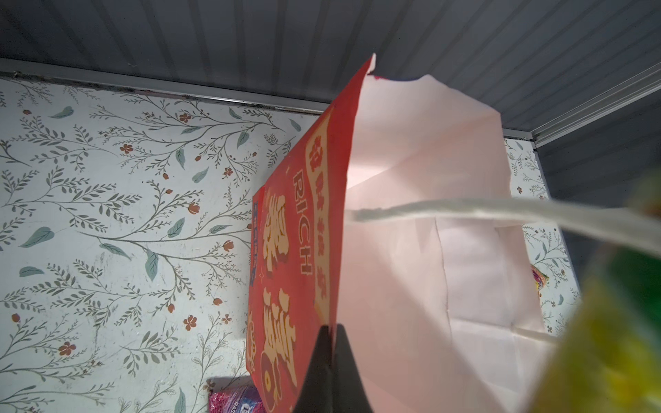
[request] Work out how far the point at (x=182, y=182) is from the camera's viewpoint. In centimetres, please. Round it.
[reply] Maybe 35 centimetres.
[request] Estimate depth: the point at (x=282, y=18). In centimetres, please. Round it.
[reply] It's 32 centimetres away.
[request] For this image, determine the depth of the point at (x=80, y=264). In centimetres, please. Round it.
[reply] I'd estimate 30 centimetres.
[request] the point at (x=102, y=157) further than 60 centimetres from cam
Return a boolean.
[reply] False
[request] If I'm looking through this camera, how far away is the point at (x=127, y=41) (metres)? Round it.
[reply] The point at (x=127, y=41) sits about 0.33 metres away.
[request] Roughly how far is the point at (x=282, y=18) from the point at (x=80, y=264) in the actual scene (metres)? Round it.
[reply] I get 0.40 metres.
